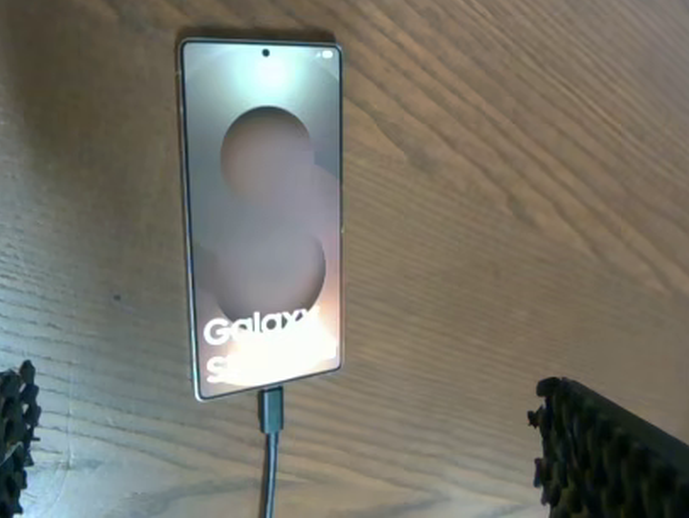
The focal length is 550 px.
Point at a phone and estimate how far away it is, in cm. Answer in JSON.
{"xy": [258, 85], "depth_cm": 24.2}
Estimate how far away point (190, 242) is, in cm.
24.0
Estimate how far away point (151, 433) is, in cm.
25.3
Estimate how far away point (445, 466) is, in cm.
34.4
